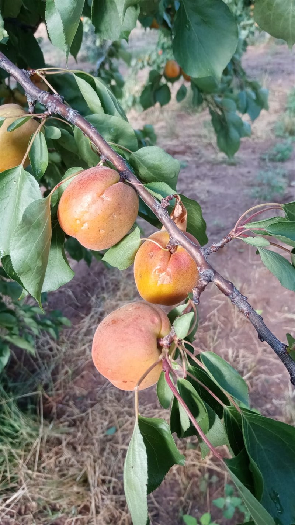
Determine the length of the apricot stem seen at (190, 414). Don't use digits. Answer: Six centimetres
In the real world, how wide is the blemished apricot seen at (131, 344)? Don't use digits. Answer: Five centimetres
